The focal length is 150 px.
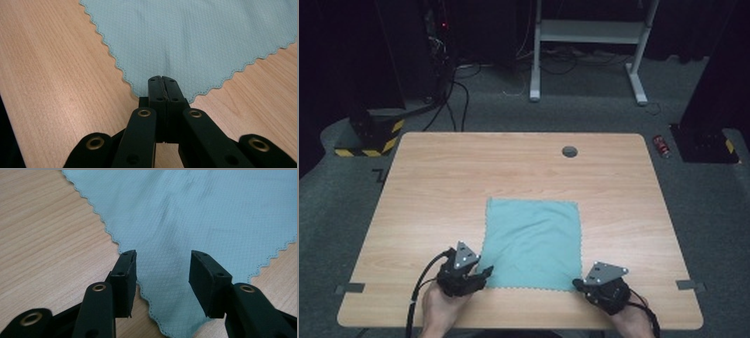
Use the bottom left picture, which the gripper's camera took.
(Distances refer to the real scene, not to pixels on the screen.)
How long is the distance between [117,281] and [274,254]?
0.14 meters

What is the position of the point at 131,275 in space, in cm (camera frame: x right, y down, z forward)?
(-0.9, 1.1, 7.9)

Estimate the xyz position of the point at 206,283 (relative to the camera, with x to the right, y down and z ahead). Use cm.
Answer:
(2.9, 1.5, 7.6)

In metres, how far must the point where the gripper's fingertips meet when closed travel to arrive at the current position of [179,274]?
0.02

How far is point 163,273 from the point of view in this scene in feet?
0.40

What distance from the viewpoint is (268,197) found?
16.5 cm

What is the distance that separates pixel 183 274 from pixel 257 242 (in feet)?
0.26

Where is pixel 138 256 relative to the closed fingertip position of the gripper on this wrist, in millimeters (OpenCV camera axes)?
(-18, -6, 16)

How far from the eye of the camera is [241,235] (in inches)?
5.57

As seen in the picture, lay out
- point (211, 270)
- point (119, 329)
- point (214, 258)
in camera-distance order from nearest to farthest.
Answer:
point (211, 270) → point (119, 329) → point (214, 258)

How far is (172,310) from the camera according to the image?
11.0cm

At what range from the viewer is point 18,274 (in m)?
0.12

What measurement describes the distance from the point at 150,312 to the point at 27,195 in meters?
0.18

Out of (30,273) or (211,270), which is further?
(30,273)

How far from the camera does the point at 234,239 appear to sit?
0.14 metres

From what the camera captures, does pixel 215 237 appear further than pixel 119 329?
Yes

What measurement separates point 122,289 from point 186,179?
0.16 m

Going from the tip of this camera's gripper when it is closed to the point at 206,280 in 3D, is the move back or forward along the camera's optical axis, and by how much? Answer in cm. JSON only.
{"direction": "back", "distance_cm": 3.7}

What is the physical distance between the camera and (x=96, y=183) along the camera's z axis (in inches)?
6.80

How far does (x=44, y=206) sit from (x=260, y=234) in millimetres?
216

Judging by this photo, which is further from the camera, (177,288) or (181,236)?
(181,236)

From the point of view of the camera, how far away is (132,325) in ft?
0.34

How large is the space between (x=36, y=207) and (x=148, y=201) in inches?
4.53

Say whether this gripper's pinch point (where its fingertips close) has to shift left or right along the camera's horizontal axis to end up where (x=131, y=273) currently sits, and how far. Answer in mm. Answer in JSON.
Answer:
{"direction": "left", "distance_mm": 19}

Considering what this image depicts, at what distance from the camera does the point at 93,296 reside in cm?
6.2

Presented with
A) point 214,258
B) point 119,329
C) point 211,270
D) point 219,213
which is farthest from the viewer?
point 219,213

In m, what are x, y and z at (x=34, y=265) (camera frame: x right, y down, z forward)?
(-0.094, 0.009, 0.125)
